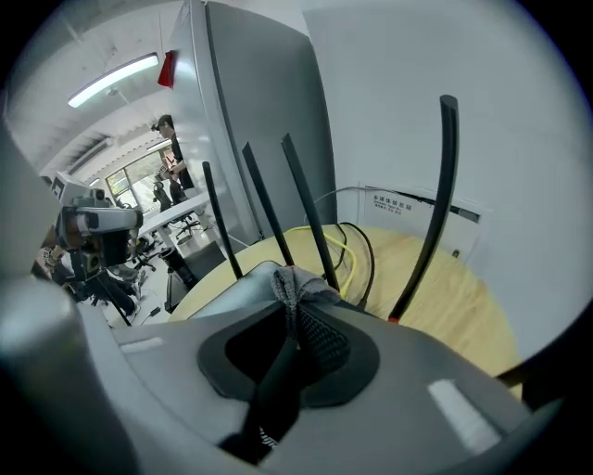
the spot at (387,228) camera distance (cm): 33.3
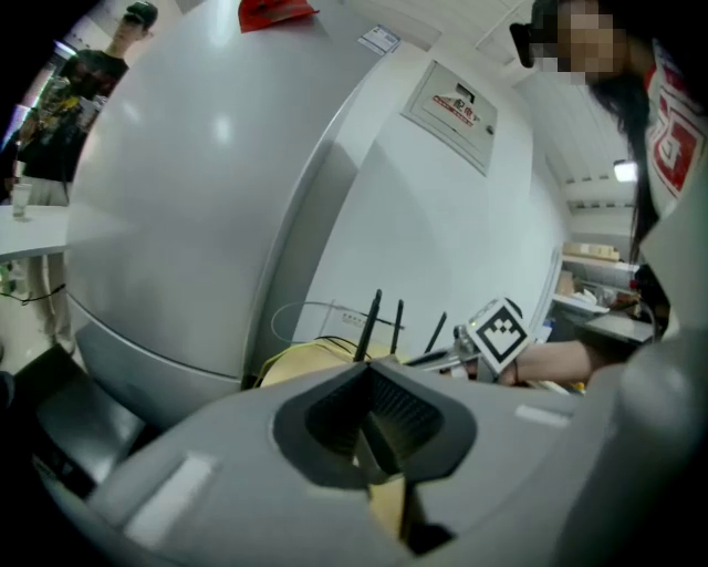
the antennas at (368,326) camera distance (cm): 22.0
